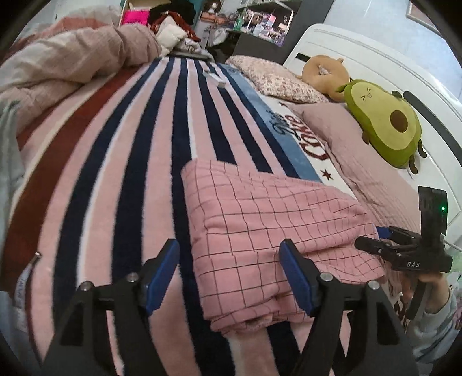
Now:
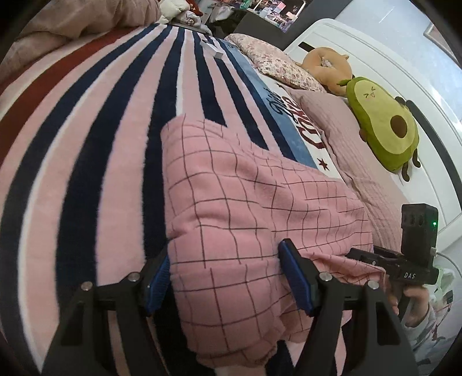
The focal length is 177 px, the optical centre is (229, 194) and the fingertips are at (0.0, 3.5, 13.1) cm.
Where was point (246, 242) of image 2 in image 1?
[241, 241]
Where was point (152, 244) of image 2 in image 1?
[182, 252]
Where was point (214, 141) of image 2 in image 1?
[217, 178]
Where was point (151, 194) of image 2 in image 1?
[179, 218]
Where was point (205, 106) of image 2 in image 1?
[214, 140]
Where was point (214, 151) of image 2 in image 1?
[217, 185]
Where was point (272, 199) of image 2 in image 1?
[266, 209]
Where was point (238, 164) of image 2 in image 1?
[235, 190]
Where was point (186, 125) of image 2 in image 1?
[198, 168]
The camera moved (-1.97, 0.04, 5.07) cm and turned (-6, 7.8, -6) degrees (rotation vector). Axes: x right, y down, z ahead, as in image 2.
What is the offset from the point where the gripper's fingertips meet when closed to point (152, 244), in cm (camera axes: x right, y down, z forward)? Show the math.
Match in image 1: (182, 252)
Lens distortion: small
With the camera's turn undone = (182, 252) rotated by (6, -7.8, 6) degrees = (152, 228)
Parallax in y = 228 − 244 = -16 px
Pixels from centre = 228 − 194 = 34 px
Depth = (focal length × move down − pixels from centre × move ahead) / parallax = (177 × 0.04 − 34 × 5.07) / (-16) = (7.08 − 172.38) / (-16) = -165.3 / (-16) = 10.3 cm
Right of the camera ≈ -4.9 cm
Down from the camera ≈ 3.2 cm
Offset = (right, down, depth) − fingertips = (-4.9, 3.2, 10.3) − (0.0, 3.5, 13.1) = (-4.9, -0.3, -2.8) cm
Between the fingers? maybe
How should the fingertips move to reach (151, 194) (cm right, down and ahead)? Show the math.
Match in image 1: (179, 218)
Lens distortion: small
With the camera's turn undone = (179, 218) rotated by (6, -7.8, 6) degrees = (151, 193)
Parallax in y = 193 − 194 = -1 px, too small to triangulate
Estimated depth ≈ 13.1 cm
Right of the camera ≈ -6.2 cm
Down from the camera ≈ 0.0 cm
Offset = (right, down, depth) − fingertips = (-6.2, 0.0, 13.1) − (0.0, 3.5, 13.1) = (-6.2, -3.5, 0.0) cm
Between the fingers? no
